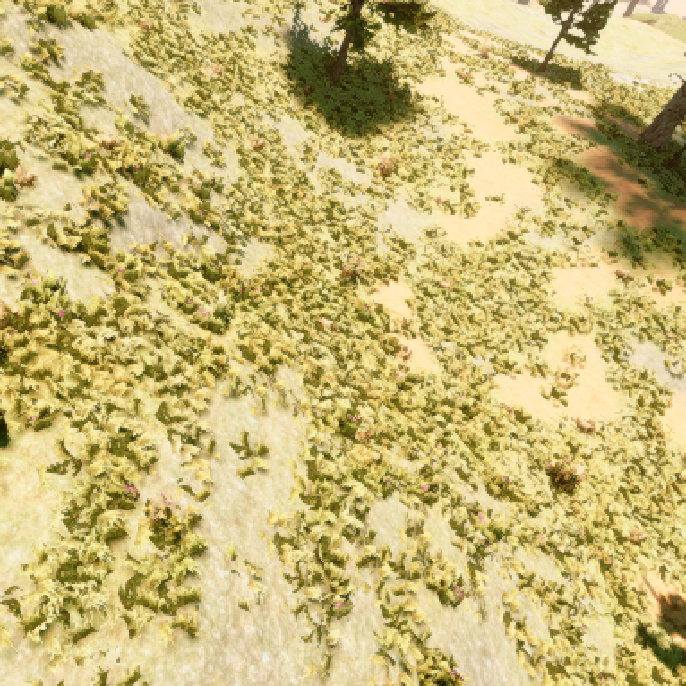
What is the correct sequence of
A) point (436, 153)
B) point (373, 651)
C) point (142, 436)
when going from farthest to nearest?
point (436, 153) → point (373, 651) → point (142, 436)

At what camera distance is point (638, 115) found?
95.6 feet

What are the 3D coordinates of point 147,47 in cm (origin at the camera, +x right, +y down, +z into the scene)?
(-515, -770, 1486)

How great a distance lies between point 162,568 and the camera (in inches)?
218

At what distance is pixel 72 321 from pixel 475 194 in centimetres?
1625

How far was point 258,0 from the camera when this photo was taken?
863 inches

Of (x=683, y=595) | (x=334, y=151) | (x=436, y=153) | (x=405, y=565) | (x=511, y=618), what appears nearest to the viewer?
(x=405, y=565)

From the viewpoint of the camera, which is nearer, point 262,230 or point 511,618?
point 511,618

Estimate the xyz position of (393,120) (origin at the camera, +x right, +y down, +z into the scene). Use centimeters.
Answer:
(174, -832, 2261)

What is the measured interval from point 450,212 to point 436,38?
12.9m

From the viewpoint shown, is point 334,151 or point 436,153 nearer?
point 334,151

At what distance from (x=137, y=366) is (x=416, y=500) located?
5.37m

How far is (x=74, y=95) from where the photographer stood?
10.4 m

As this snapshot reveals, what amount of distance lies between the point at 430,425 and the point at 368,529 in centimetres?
460

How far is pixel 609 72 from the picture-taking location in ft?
112

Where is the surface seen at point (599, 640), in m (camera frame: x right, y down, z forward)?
(4.94, 5.86, 11.72)

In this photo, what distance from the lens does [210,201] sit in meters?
12.8

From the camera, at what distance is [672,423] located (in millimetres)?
16943

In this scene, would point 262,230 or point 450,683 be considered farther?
point 262,230

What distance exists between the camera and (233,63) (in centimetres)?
1927

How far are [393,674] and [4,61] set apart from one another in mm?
11533

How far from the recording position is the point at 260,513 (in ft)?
23.5

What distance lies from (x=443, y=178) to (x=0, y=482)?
18.5 m
